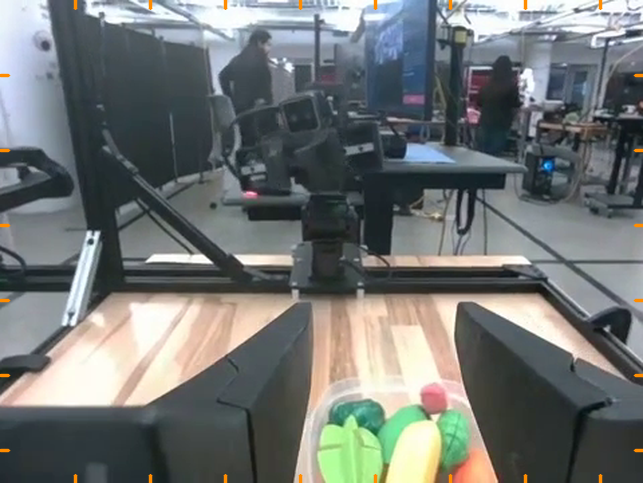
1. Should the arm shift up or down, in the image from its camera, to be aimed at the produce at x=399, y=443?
down
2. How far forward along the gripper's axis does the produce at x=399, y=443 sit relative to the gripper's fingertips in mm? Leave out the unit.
161
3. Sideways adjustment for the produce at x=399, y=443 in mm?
right by 31
